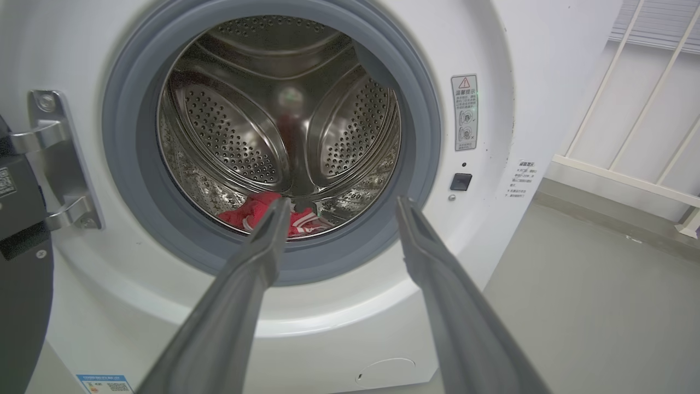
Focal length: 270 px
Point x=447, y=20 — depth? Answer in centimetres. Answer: 23.5 centimetres
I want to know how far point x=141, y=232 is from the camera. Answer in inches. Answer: 11.8 inches
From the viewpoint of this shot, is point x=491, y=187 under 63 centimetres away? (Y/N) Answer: Y
